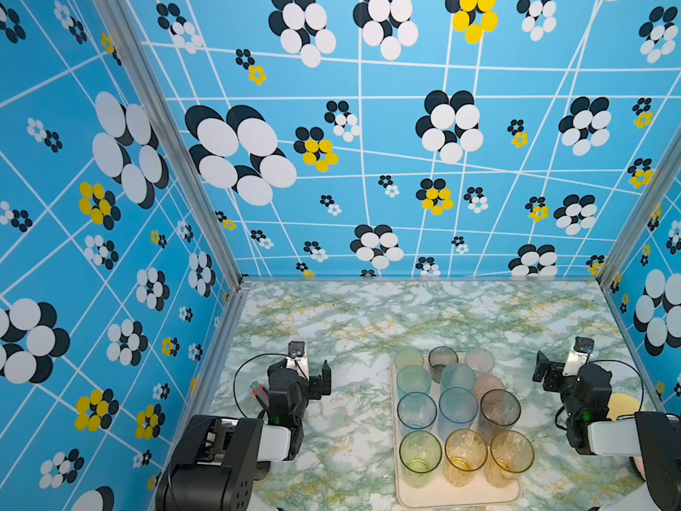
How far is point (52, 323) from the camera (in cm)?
61.4
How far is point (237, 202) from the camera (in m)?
1.056
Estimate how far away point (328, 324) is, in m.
1.119
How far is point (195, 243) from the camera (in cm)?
105.3
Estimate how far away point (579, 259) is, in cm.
120.7
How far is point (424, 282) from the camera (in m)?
1.231
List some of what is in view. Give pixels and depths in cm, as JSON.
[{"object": "green short glass", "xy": [418, 458], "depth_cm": 85.7}]
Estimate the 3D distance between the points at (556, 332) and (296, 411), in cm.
75.0
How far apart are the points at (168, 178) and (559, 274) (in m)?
1.146
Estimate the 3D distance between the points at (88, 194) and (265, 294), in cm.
54.9
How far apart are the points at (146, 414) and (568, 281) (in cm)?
121.2
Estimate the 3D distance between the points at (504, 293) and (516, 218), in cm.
22.5
